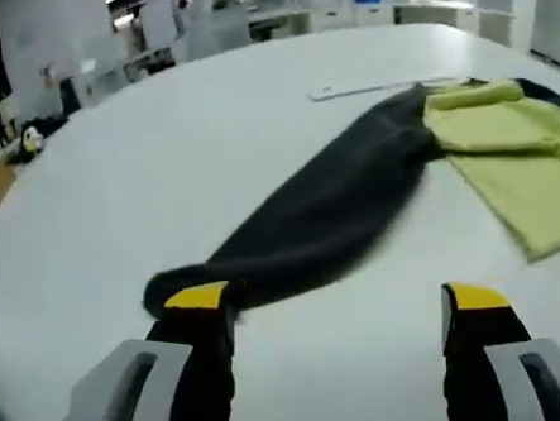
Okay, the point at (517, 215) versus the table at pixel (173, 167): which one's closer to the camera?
the point at (517, 215)
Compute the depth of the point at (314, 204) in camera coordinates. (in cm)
22.8 cm
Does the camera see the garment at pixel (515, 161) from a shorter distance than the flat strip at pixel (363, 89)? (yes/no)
yes
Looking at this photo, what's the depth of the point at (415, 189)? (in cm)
22.0 cm
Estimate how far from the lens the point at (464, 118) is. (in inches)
10.8 in
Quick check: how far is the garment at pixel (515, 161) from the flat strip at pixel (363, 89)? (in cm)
26.5 cm
